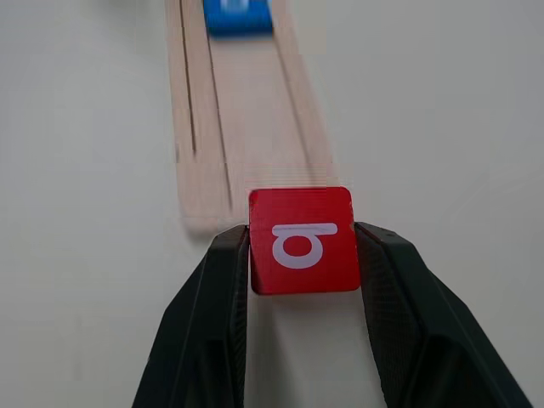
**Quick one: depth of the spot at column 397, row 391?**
0.070 m

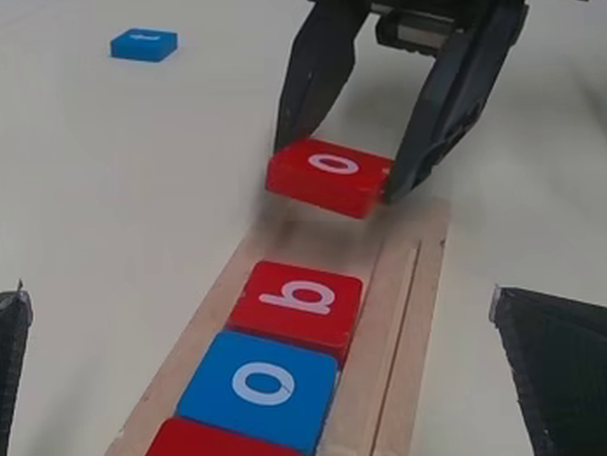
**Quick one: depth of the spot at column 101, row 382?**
0.181 m

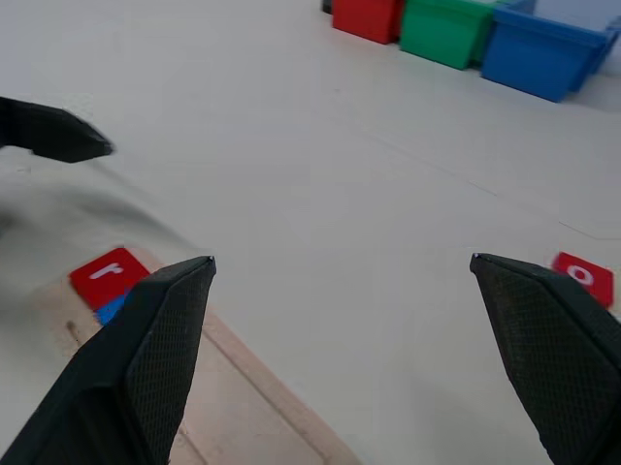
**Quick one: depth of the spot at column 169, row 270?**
0.087 m

